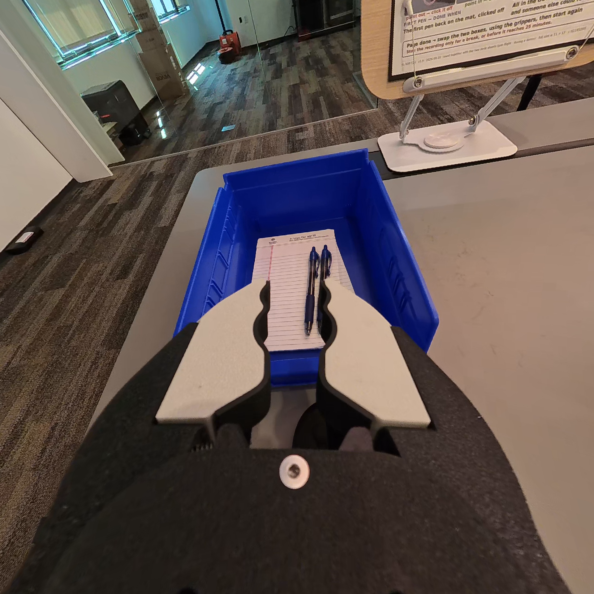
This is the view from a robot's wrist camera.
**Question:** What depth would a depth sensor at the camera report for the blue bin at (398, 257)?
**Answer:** The depth is 24.8 cm.

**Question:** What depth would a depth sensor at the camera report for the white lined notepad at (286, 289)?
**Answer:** The depth is 34.6 cm.

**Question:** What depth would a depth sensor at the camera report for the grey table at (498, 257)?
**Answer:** The depth is 32.7 cm.

